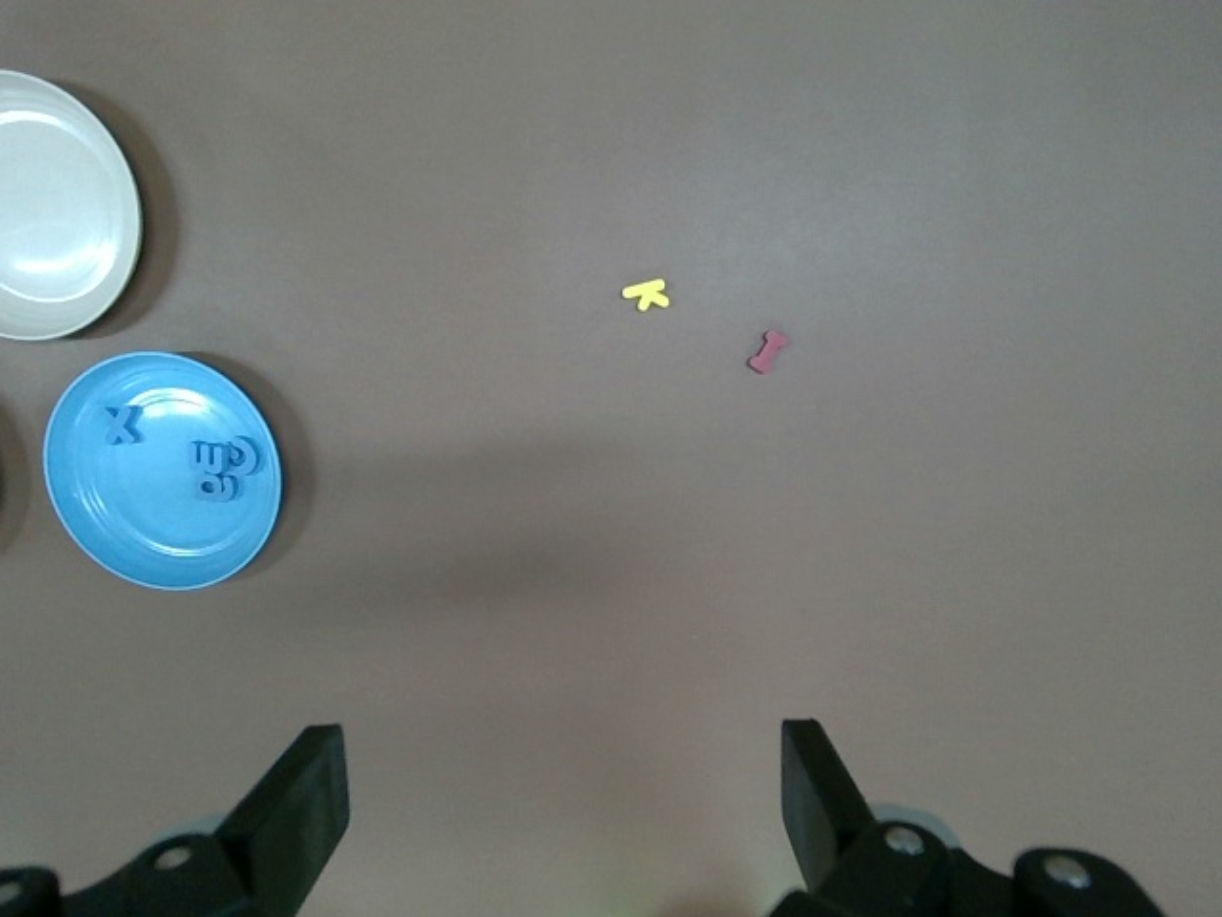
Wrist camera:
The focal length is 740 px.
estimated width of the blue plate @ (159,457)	8 in.
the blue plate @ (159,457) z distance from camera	24 in.
